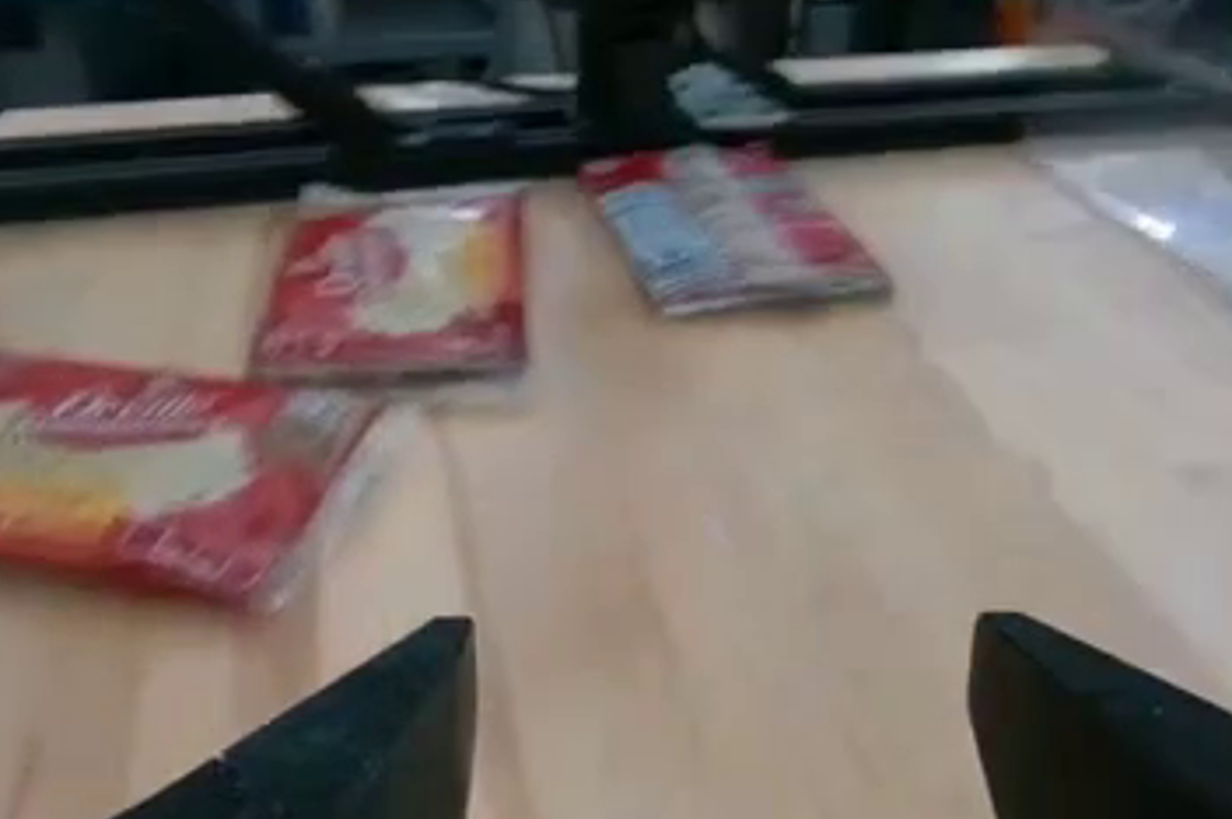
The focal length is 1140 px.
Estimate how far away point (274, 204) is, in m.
0.56
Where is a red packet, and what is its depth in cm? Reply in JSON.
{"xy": [400, 285], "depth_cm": 45.3}
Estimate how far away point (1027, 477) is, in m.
0.37
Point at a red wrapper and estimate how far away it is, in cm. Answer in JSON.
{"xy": [127, 474], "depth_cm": 34.4}
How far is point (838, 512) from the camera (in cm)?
35.3
